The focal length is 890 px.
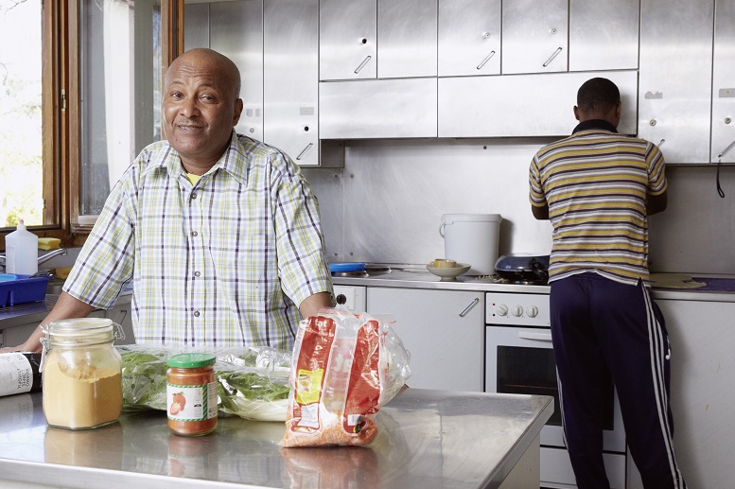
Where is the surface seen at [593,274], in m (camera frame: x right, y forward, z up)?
(0.81, 3.20, -0.11)

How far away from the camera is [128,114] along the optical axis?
13.6 feet

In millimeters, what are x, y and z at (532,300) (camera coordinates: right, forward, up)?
(653, 3548, -221)

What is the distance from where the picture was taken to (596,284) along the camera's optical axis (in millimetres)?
3188

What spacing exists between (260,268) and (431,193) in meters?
2.36

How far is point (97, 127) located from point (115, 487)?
3203 millimetres

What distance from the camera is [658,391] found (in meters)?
3.19

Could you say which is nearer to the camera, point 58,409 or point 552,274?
point 58,409

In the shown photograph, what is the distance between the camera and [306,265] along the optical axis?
1.95m

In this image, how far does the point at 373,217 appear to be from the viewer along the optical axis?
437 cm

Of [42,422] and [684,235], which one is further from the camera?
[684,235]

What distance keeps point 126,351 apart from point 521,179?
9.26ft

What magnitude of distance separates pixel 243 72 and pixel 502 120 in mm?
1263

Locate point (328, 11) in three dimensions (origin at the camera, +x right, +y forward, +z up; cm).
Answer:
(-18, 408, 107)

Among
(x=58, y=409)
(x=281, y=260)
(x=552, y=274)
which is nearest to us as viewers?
(x=58, y=409)

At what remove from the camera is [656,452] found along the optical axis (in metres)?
3.19

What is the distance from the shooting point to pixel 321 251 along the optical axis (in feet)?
6.50

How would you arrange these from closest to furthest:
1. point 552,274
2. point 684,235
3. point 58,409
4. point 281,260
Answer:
point 58,409 < point 281,260 < point 552,274 < point 684,235

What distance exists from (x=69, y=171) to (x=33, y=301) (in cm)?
104

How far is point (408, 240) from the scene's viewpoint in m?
4.33

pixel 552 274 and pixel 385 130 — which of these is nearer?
pixel 552 274

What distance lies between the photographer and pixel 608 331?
3190 mm

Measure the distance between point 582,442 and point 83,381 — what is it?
2378 millimetres
